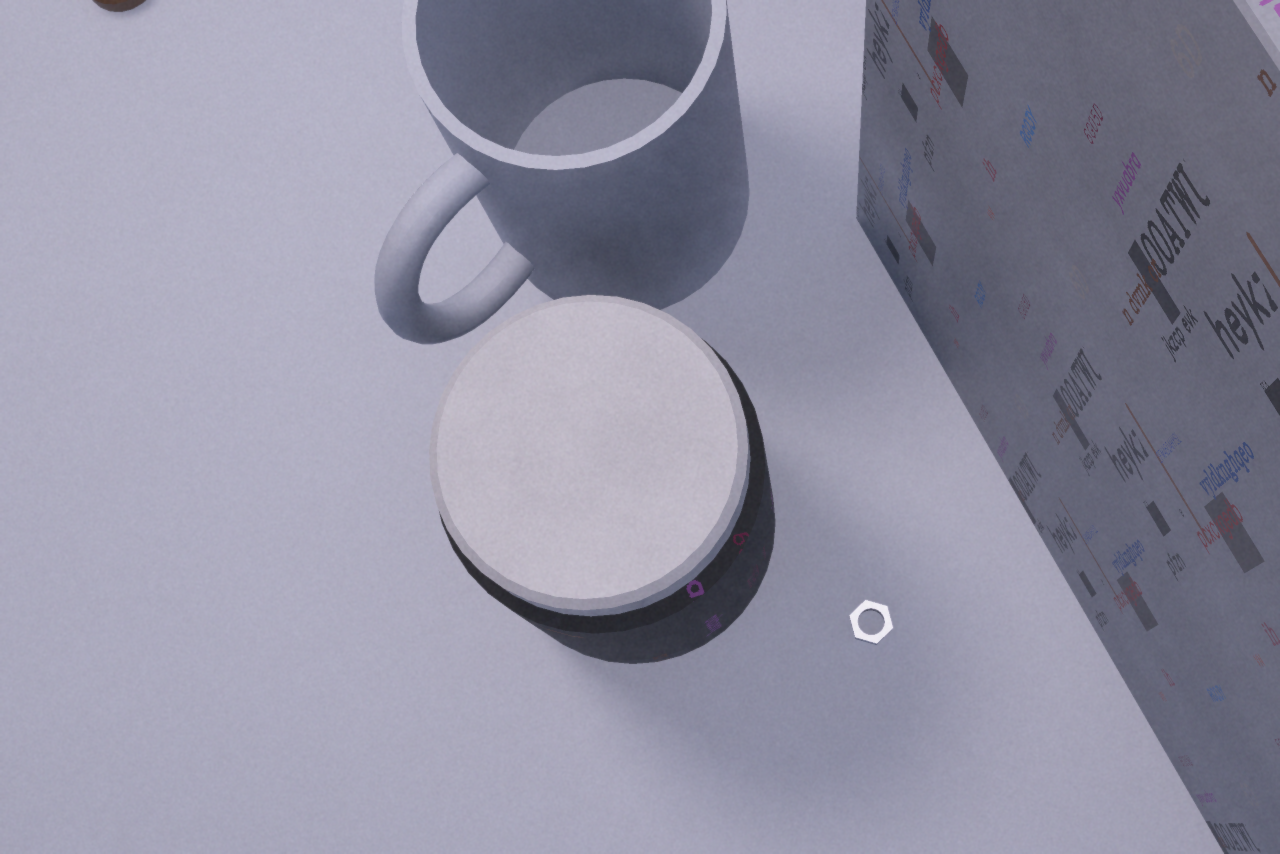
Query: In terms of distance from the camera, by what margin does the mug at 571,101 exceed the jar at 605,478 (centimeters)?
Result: The additional distance from the camera to the mug at 571,101, beyond the jar at 605,478, is 12.3 centimetres.
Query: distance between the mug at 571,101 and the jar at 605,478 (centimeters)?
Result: The Euclidean distance from the mug at 571,101 to the jar at 605,478 measures 15.8 centimetres.
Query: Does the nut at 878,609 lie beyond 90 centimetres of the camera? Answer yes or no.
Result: No.
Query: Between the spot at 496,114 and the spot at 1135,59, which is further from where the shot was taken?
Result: Between the spot at 1135,59 and the spot at 496,114, the greater distance from the camera belongs to the spot at 496,114.
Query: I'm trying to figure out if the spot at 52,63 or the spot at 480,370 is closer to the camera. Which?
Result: The nearer to the camera, of the spot at 52,63 and the spot at 480,370, is the spot at 480,370.
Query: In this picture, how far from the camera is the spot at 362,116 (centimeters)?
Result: The picture puts the spot at 362,116 at a depth of 49.8 centimetres.
